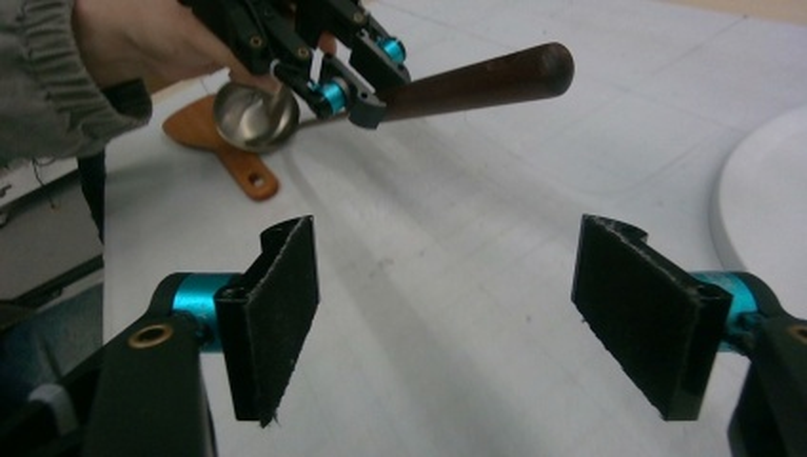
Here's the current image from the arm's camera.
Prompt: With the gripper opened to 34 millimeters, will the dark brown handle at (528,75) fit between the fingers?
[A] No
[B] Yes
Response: B

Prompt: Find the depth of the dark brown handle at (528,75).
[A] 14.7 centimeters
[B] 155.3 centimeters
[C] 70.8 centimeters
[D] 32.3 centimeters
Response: A

